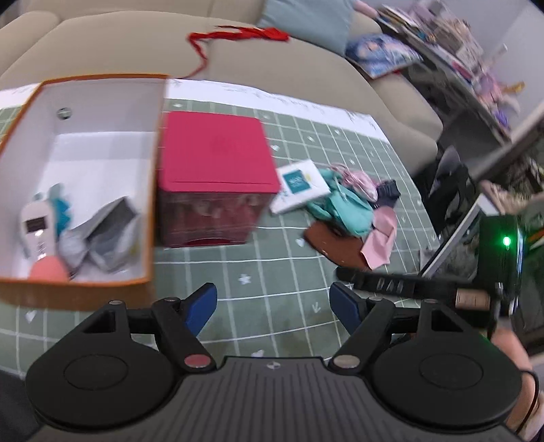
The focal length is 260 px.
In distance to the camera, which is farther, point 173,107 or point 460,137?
point 460,137

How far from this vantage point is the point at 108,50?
458 mm

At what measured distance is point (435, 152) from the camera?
0.945 meters

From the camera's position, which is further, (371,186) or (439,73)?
(439,73)

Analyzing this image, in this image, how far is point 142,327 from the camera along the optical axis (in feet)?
0.269

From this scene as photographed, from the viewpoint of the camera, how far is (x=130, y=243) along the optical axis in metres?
0.243

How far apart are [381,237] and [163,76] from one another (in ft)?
1.424

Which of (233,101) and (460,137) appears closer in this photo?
(233,101)

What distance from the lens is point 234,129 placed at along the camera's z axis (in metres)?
0.267

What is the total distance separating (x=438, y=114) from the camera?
168.5 cm

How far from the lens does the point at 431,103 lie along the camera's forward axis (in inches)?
64.37

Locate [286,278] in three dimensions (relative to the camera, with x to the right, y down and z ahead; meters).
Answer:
(0.019, 0.069, 0.332)

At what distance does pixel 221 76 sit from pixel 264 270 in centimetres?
51.0

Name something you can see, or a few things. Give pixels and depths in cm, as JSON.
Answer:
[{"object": "white booklet", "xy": [301, 185], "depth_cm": 38.1}, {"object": "green grid mat", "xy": [272, 265], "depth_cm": 33.4}, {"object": "red box", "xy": [214, 176], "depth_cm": 22.5}, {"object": "light pink cloth", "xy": [381, 241], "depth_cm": 41.3}, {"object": "beige sofa", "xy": [272, 71], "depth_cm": 62.9}, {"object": "red ribbon", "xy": [237, 35], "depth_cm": 64.7}]

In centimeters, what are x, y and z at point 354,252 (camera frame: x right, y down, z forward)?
(13.1, 4.2, 39.4)

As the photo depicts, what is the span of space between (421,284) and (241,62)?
2.300 ft

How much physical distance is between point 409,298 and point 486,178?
2.175m

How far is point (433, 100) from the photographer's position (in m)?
1.598
